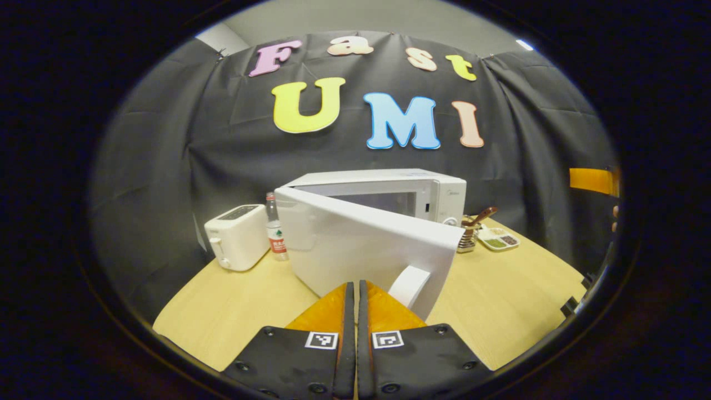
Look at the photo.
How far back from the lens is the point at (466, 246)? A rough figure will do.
It's 51 cm away.
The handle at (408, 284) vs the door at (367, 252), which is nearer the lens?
The handle, it seems.
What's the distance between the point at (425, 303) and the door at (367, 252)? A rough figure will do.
They're about 8 cm apart.
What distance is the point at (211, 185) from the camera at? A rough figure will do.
Estimated at 69 cm.
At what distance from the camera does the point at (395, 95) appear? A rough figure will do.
Roughly 73 cm.
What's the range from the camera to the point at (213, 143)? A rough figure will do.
64 cm.
